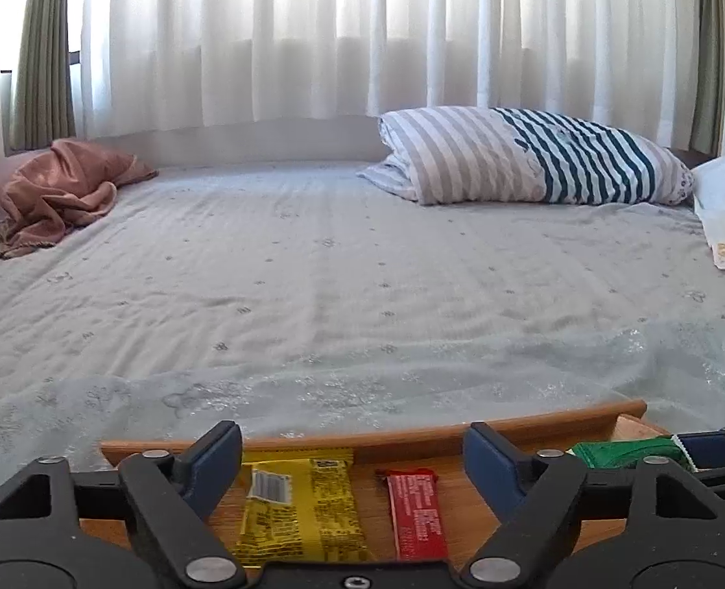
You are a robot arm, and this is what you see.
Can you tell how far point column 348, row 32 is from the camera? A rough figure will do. 132 cm
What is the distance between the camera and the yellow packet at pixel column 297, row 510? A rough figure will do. 23 cm
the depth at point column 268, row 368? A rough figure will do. 39 cm
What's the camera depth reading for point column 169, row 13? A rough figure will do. 123 cm
